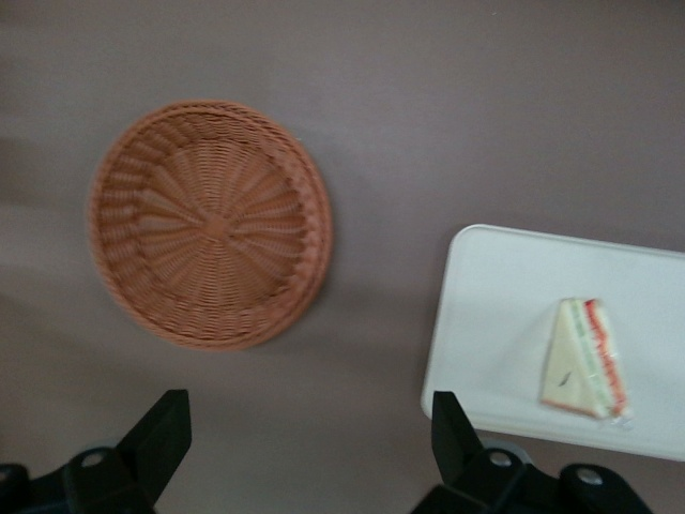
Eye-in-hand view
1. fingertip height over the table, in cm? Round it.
37 centimeters
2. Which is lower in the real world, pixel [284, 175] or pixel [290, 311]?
pixel [284, 175]
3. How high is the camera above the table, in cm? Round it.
53 centimeters
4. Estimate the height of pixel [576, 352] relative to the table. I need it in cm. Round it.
3 centimeters
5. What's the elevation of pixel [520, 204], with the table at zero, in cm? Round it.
0 centimeters
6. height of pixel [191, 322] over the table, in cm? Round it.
3 centimeters
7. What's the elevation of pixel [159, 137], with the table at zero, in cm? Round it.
4 centimeters
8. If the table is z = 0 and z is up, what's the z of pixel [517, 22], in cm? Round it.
0 centimeters
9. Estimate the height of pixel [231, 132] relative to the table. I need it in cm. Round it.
3 centimeters
